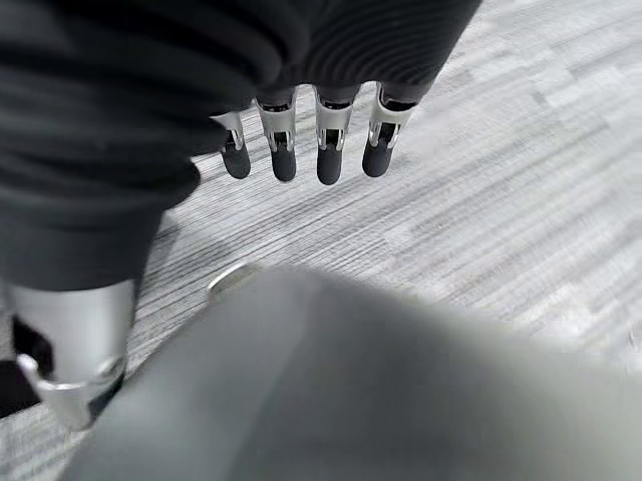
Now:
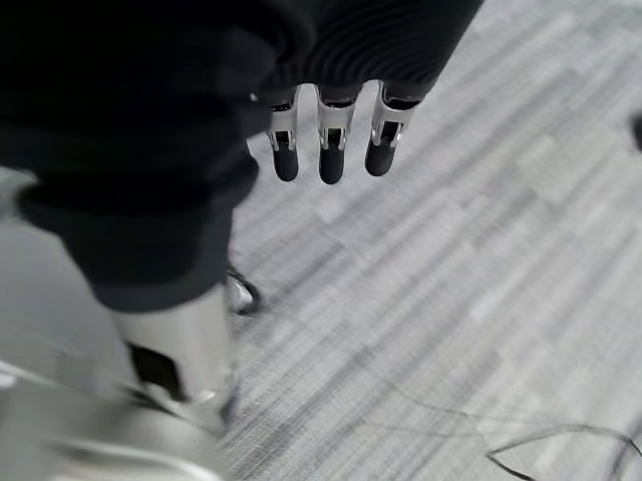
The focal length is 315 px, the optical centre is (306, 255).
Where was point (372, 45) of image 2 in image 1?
on the gripper
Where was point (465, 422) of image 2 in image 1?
out of view
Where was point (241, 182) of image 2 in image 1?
on the gripper
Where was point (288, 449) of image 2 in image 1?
out of view
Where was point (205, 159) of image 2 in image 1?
on the gripper
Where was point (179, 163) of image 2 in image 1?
on the gripper
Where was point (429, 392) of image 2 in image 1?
out of view
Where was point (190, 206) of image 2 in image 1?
on the gripper
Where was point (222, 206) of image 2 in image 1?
on the gripper
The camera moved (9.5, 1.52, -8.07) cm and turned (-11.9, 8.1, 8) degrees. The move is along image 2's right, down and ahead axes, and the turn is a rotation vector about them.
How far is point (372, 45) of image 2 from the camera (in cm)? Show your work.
Same point in image 1: it moves with the camera, so can't triangulate
Depth by eye ≈ 5.5 cm
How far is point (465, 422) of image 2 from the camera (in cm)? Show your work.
Same point in image 1: out of view, so can't triangulate
Depth by eye ≈ 64.5 cm
